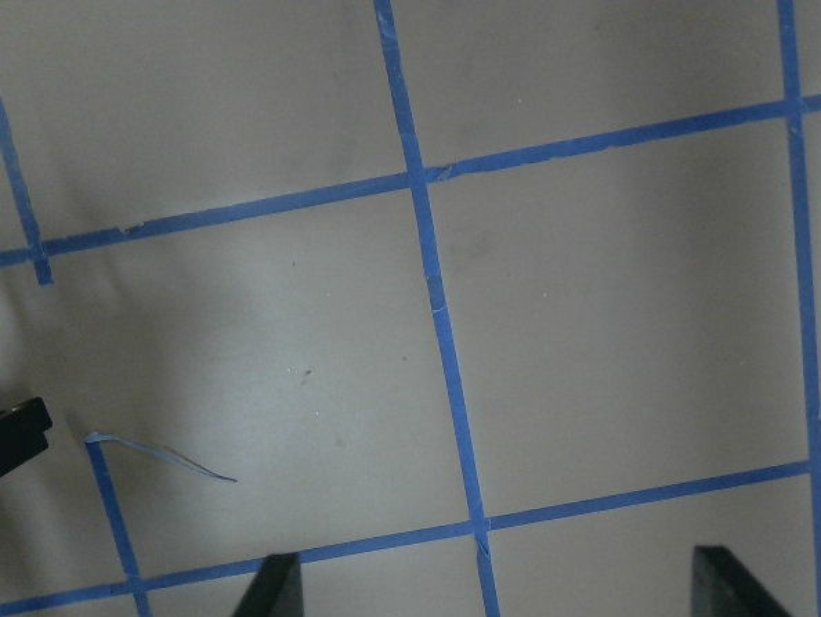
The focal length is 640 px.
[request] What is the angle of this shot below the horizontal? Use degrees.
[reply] 80
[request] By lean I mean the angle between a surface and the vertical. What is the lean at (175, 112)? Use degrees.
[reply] 90
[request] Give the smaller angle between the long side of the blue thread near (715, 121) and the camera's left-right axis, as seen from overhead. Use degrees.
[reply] 11
